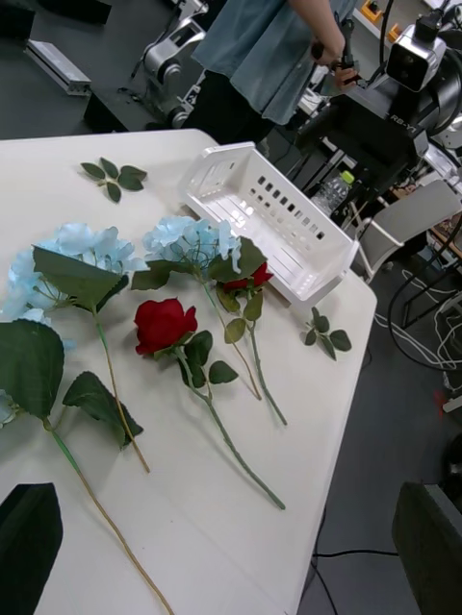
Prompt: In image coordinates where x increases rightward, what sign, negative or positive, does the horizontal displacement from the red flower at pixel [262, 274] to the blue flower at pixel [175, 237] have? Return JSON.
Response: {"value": "negative"}

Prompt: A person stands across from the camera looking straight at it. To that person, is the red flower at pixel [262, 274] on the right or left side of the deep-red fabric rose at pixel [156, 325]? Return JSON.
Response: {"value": "left"}

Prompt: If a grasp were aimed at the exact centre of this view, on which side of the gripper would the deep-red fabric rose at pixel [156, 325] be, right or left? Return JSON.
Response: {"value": "left"}

